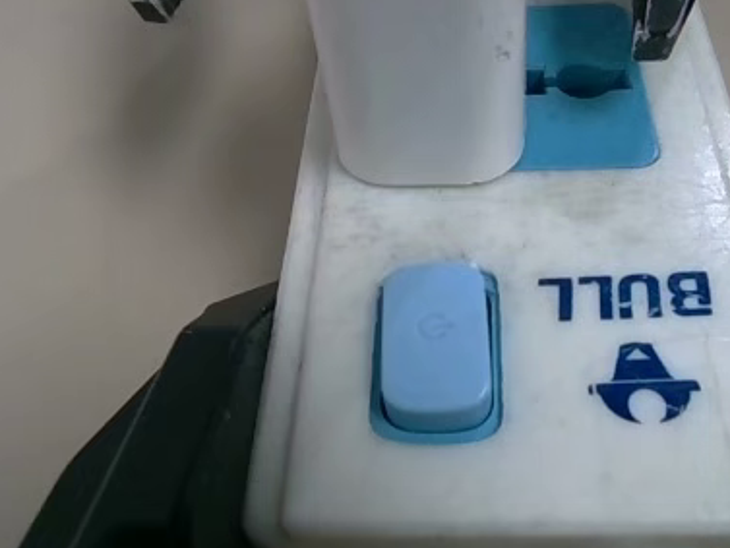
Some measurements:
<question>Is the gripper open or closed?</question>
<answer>It is open.</answer>
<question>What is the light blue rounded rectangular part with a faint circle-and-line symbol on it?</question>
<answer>It is a power switch.</answer>
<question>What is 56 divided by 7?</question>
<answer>Eight</answer>
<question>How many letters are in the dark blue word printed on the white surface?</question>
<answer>There are four letters in the word.</answer>
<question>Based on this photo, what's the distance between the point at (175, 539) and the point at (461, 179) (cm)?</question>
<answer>Approximately 5 cm</answer>
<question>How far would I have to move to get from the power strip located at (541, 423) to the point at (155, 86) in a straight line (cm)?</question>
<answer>Approximately 11 cm</answer>
